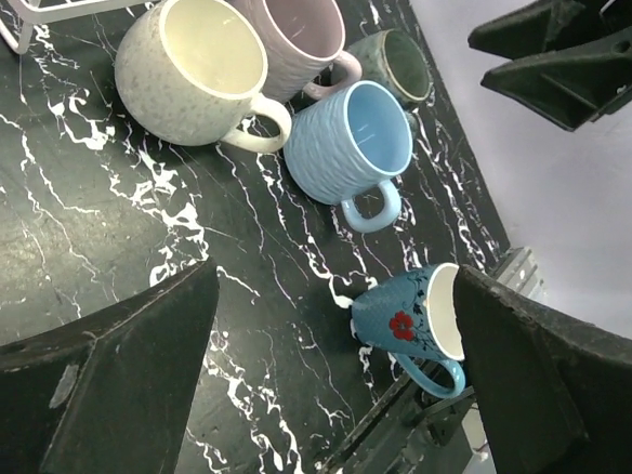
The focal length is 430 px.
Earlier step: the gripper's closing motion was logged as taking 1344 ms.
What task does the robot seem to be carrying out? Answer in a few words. Moving or arranging mugs
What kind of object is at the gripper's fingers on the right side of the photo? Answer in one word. Mug
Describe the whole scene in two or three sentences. Several mugs in different colours sit on a dark surface with white marble-like veins, including a speckled cream one, a pinkish one, a light blue one and a greenish one. A blue mug with a red flower lies near the dark gripper fingers on the right. Part of a white rack shows at the top left, and a plain pale surface is at the upper right.
how far ahead along the gripper direction is the dark green mug located at (403, 63)
Give it in m. A rough figure will do. 0.33 meters
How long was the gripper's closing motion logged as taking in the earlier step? The closing motion was logged as taking 1344 ms.
Given the gripper's current pointing direction, how far ahead of the fingertips is the blue flower mug located at (410, 324) in m? A rough figure will do. 0.08 meters
